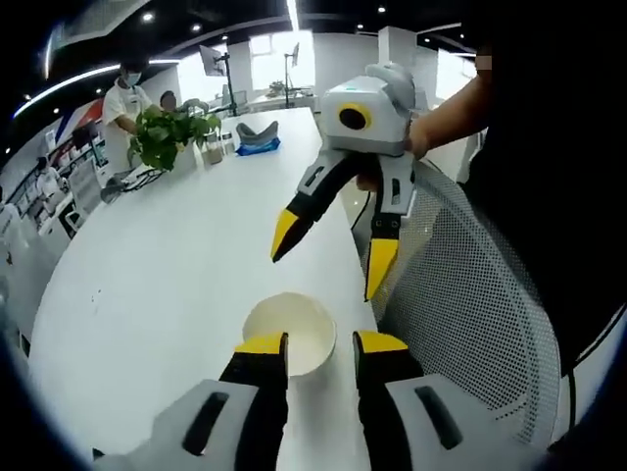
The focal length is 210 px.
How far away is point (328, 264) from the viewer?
338 mm

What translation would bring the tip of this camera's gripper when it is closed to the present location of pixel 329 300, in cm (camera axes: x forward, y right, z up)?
(16.3, 1.9, -4.4)

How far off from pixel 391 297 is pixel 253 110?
141.13 inches

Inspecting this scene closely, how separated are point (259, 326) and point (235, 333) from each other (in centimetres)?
13.3

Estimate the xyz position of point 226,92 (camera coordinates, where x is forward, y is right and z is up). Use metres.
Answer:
(1.765, -1.024, 1.594)

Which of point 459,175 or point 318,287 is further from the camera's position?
point 459,175

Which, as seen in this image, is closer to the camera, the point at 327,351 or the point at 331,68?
the point at 327,351

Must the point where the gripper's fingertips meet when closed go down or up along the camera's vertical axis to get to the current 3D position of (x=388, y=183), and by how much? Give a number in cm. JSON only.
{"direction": "up", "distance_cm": 9.5}

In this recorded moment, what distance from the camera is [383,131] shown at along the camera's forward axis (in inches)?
5.89

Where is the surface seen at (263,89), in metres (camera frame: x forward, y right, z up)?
(4.023, -1.333, 3.520)

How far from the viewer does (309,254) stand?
1.164 ft

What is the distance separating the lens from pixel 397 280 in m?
0.336

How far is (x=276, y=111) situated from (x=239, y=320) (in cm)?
183.8

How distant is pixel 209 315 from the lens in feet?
0.875

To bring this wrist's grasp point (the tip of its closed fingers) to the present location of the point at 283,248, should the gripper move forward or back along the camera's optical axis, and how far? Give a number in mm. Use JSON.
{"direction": "forward", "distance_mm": 69}

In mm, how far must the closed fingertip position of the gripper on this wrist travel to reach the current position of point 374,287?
52

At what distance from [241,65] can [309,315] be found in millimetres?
5708

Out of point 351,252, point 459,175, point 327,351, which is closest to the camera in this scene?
point 327,351

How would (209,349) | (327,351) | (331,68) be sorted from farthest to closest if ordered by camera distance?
1. (331,68)
2. (209,349)
3. (327,351)

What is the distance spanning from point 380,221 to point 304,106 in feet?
11.056

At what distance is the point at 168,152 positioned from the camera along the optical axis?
0.564 m

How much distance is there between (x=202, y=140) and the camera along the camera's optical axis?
2.134 ft

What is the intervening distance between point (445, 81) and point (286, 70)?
3.718m

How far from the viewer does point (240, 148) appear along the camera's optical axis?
0.724 metres

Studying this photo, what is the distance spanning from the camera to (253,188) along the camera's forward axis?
532 mm

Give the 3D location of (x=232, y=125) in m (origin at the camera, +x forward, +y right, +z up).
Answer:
(1.303, -0.637, 0.819)

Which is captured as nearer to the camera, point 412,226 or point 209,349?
point 209,349
